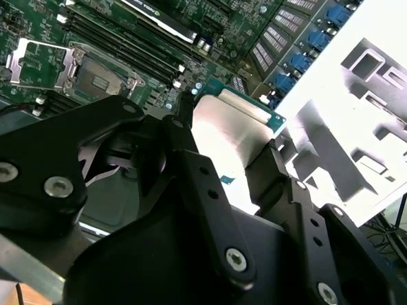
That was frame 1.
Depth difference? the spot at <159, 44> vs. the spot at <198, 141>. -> about 17.9 centimeters
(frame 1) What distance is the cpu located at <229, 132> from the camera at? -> about 14.7 centimeters
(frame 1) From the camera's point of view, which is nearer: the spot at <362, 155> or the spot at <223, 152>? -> the spot at <223, 152>
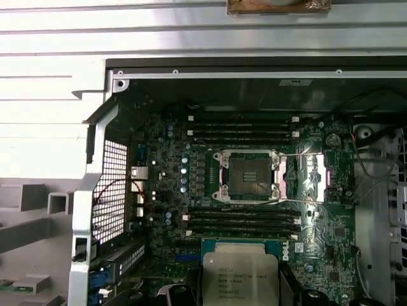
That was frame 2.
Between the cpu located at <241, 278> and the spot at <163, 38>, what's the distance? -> about 37.9 centimeters
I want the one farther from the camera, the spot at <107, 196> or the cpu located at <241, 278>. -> the spot at <107, 196>
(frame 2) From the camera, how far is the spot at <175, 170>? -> about 35.8 centimeters
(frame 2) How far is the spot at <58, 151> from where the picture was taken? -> about 40.0 centimeters
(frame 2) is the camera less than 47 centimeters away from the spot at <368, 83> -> yes
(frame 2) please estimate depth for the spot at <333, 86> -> about 23.4 centimeters
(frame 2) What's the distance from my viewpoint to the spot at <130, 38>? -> about 40.6 centimeters
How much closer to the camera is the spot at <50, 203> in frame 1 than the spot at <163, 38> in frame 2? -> 34.0 centimeters
